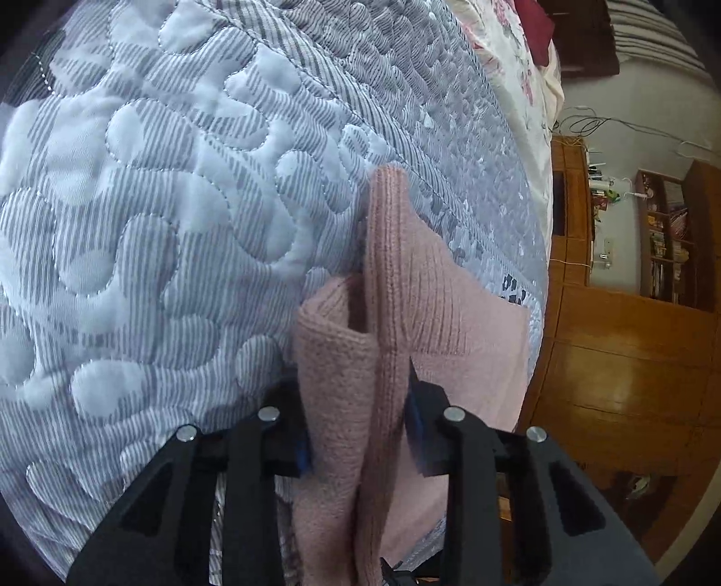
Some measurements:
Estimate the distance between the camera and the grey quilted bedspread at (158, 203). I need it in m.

0.049 meters

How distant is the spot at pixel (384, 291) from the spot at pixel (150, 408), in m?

0.082 meters

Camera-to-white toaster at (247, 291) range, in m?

The camera can't see the white toaster from here.

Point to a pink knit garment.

(451, 325)

